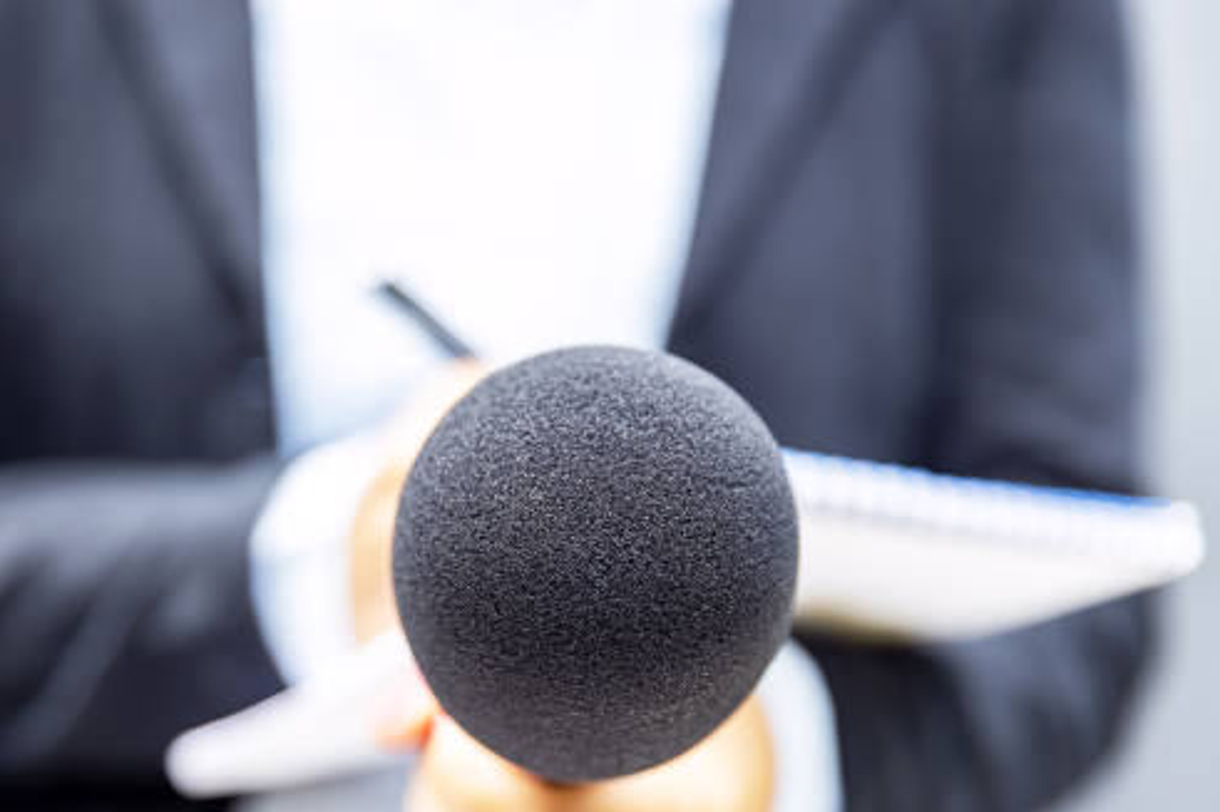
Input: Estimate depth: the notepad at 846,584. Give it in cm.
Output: 51.6 centimeters
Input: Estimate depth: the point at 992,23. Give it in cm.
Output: 71.9 centimeters
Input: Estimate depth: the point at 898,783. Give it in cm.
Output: 61.3 centimeters
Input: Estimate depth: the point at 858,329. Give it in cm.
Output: 71.3 centimeters
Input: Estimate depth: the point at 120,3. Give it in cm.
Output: 71.1 centimeters
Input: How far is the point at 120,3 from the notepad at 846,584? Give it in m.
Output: 0.375 meters
